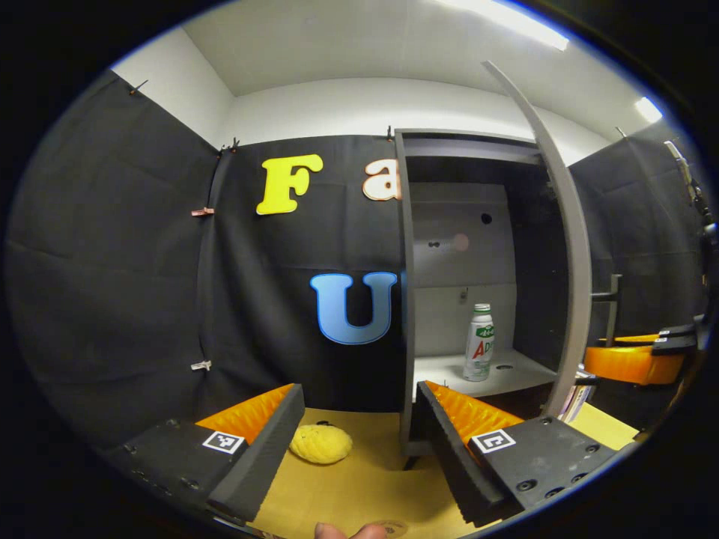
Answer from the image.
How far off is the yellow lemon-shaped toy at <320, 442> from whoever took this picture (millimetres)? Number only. 477
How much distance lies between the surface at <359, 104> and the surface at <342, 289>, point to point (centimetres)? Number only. 102.0
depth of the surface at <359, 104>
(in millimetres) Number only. 929
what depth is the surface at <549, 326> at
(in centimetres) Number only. 42.6
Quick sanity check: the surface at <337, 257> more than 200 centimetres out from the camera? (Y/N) N.
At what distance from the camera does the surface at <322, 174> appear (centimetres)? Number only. 88.7
